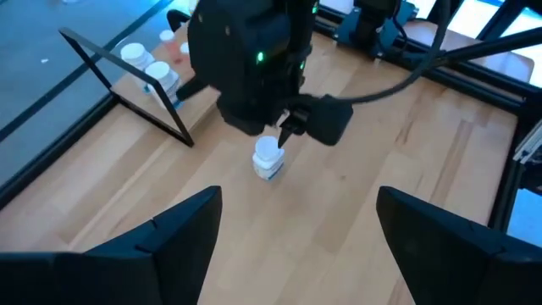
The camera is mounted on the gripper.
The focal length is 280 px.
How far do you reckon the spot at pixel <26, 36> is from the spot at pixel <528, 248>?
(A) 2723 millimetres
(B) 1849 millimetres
A
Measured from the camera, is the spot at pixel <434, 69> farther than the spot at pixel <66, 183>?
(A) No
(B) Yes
B
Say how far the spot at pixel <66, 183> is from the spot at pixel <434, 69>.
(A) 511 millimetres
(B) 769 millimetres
B
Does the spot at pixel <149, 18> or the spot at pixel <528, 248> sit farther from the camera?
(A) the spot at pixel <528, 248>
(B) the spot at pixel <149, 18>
B
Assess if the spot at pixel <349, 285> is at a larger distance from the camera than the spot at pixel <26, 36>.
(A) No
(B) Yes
A
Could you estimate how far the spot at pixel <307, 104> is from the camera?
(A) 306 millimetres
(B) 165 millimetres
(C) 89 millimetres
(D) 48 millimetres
A
